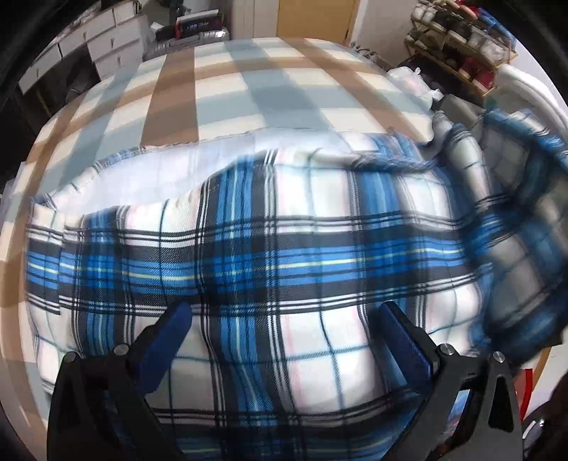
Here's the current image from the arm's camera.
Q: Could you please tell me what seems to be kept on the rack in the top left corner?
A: The rack is actually in the top right corner, and it seems to hold shoes.
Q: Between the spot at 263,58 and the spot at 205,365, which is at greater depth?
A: The spot at 263,58, it's more distant.
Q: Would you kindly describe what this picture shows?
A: A dark two-fingered gripper is over a blue, black and white plaid cloth item lying on a checked cover, with parts of a room behind it.
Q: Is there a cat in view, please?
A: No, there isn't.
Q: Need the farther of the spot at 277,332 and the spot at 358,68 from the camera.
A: That's the spot at 358,68.
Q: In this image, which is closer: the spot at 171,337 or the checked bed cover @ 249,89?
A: Looks like the spot at 171,337.
